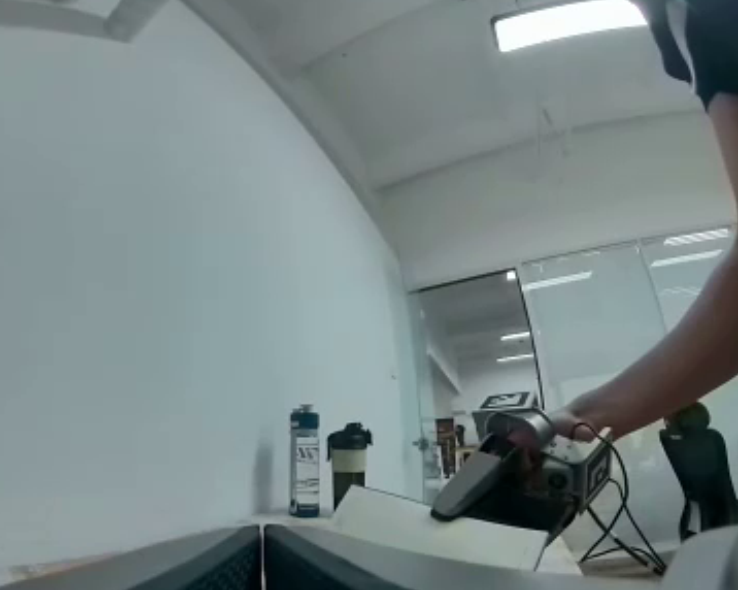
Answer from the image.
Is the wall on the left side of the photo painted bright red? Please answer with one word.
No
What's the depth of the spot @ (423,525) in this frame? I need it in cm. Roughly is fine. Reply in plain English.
Measured from the camera, the spot @ (423,525) is 23 centimetres away.
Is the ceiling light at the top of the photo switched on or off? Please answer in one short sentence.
The ceiling light is switched on.
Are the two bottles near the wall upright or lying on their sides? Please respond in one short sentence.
Both bottles are standing upright.
